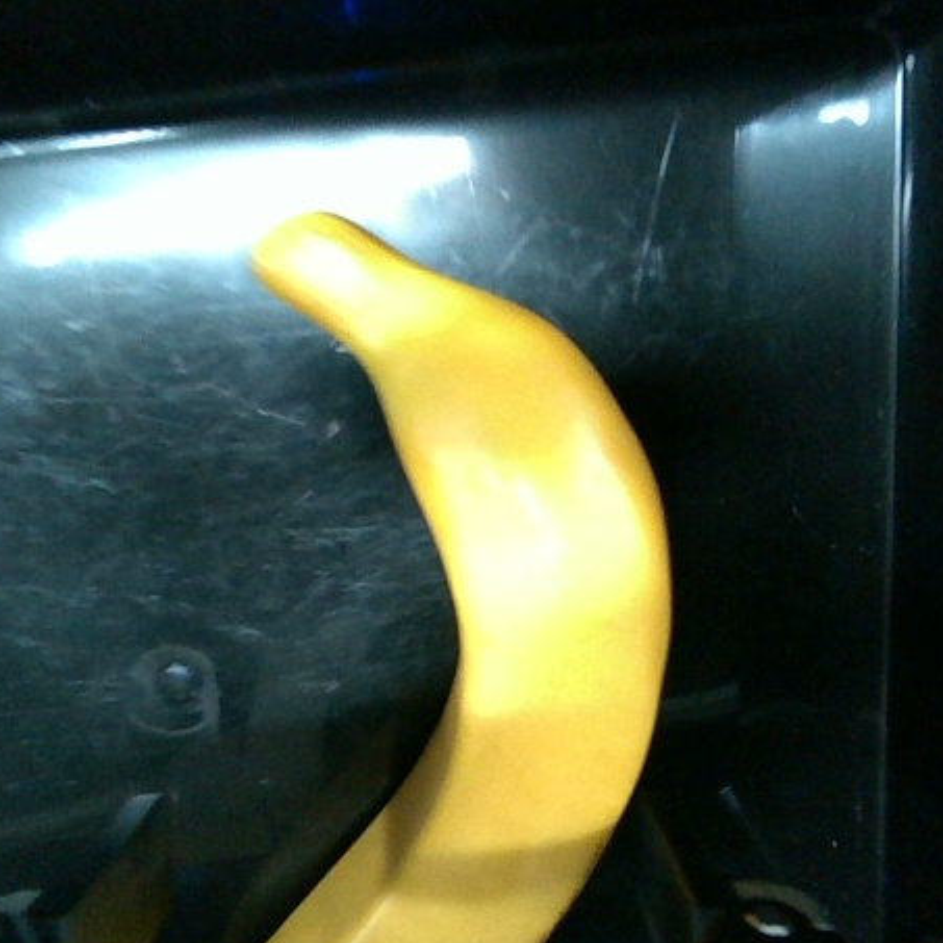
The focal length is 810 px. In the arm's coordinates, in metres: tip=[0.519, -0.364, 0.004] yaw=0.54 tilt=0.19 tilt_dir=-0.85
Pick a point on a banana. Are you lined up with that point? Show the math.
Banana: at (519, 450)
Where the gripper would land: (407, 811)
Offset right in the picture ≈ 0.020 m
Offset up in the picture ≈ 0.079 m
Picture right, in the arm's axes = (cos(yaw), sin(yaw)) = (cos(0.54), sin(0.54)) = (0.858, 0.514)
Picture up, in the arm's axes = (-sin(yaw), cos(yaw)) = (-0.514, 0.858)
Move = offset right · picture right + offset up · picture up = 0.020 · (0.858, 0.514) + 0.079 · (-0.514, 0.858) = (-0.023, 0.078) m
Goal = tip + move = (0.519, -0.364) + (-0.023, 0.078) = (0.496, -0.286) m
Distance to move = √((-0.023)² + 0.078²) = 0.081 m
Lined up (within 0.02 m)? 0.081 ≥ 0.02, so no
